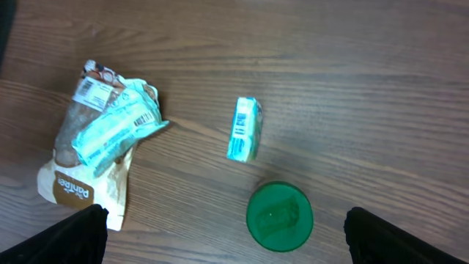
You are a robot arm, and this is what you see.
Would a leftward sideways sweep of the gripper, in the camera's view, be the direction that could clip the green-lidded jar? no
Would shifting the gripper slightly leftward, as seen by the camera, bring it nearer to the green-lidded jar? no
